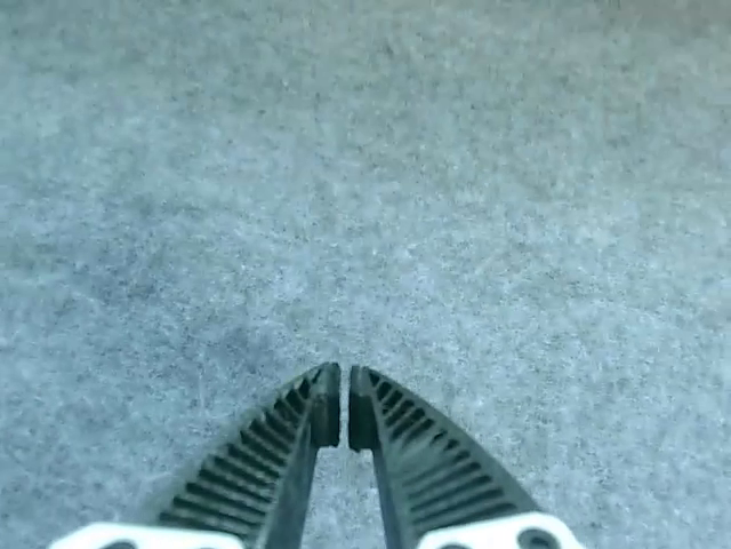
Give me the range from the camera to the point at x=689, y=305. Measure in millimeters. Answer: 230 mm
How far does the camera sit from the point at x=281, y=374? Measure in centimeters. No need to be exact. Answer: 20 cm
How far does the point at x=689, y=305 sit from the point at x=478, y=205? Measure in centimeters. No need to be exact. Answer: 10 cm
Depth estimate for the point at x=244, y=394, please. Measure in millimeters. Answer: 193 mm
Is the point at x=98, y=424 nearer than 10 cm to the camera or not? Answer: no
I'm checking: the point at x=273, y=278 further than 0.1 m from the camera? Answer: yes
